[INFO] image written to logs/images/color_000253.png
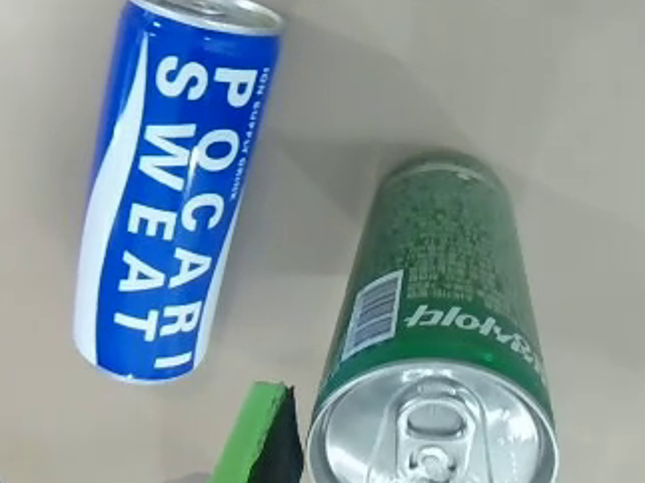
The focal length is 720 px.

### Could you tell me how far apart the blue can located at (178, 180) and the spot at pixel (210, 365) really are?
4.4 inches

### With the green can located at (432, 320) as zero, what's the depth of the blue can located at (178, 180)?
2.8 inches

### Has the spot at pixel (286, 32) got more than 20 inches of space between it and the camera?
no

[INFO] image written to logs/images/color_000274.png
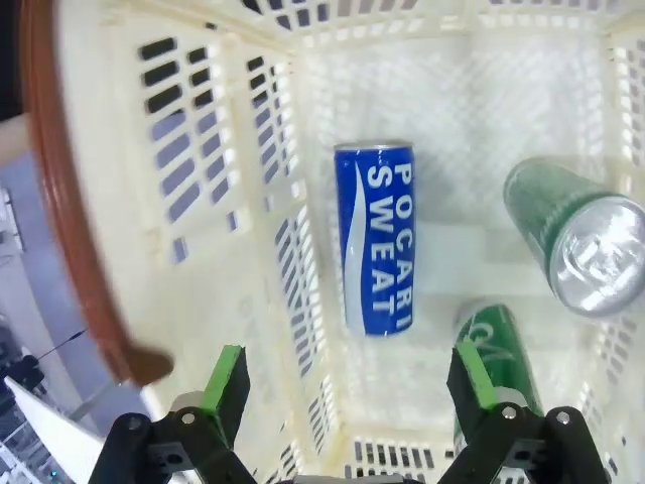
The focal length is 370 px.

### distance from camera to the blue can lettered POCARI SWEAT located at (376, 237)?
8.1 inches

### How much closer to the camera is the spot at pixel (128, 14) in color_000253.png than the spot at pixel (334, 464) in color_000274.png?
3.9 inches

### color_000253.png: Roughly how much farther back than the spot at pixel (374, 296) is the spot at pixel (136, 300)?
2.8 inches

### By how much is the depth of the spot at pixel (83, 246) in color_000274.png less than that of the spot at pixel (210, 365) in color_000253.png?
8.2 inches

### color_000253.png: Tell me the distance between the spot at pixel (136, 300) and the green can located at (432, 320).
4.9 inches

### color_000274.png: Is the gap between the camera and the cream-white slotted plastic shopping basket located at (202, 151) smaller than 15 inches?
yes

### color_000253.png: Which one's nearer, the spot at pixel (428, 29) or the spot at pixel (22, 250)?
the spot at pixel (428, 29)

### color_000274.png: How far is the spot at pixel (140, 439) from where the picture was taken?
3.1 inches

